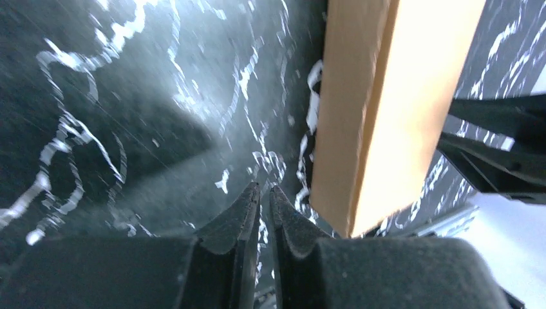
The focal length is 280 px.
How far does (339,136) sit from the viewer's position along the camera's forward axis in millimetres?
192

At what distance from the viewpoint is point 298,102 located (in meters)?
0.194

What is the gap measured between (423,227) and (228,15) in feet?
1.553

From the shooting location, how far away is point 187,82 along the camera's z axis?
0.474 feet

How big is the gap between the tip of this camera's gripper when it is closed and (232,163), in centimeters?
4.2

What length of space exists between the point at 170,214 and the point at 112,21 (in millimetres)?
108

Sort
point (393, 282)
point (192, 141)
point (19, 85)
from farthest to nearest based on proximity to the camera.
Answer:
point (192, 141), point (19, 85), point (393, 282)

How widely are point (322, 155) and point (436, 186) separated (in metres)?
0.300

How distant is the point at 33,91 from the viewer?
0.111 metres

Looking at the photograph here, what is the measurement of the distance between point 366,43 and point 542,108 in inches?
6.37

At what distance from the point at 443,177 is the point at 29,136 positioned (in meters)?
0.483

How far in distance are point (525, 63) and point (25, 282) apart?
0.591 m

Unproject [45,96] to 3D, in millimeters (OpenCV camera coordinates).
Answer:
(-92, -25, 114)

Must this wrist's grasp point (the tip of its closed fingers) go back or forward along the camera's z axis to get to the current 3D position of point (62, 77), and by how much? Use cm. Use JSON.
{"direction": "back", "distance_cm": 3.5}

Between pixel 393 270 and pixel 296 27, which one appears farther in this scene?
pixel 296 27

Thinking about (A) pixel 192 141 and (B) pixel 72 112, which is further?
(A) pixel 192 141

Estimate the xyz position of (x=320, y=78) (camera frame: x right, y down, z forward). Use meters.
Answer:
(0.037, -0.055, 0.196)

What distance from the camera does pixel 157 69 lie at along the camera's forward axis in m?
0.134

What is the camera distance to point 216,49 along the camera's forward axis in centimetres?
14.6

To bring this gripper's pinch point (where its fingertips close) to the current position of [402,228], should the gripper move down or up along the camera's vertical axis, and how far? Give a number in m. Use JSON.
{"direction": "down", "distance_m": 0.090}

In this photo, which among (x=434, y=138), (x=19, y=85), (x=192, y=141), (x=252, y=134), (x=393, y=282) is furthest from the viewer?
(x=434, y=138)

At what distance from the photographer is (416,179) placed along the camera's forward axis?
23.4 centimetres

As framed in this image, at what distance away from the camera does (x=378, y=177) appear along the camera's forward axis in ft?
0.642

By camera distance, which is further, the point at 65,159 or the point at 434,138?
the point at 434,138

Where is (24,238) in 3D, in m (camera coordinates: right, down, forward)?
(-0.117, 0.039, 0.132)

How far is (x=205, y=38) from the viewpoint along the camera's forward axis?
0.140 m

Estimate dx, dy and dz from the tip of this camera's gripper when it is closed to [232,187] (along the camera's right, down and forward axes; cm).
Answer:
(-2.2, 0.3, 4.3)
